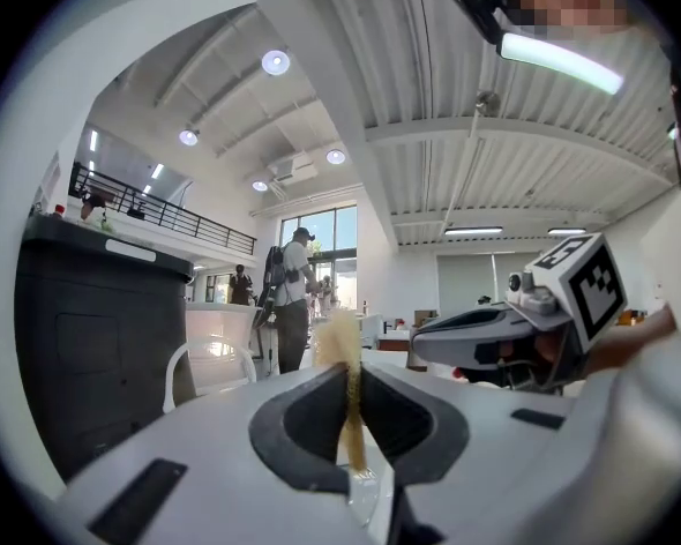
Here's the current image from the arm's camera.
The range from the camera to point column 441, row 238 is 409 centimeters.
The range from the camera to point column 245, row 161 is 481 centimeters.
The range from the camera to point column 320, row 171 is 502 centimeters.
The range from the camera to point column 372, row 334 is 199 centimeters.
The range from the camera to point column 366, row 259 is 487 centimeters.
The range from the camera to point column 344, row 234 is 543 centimeters.
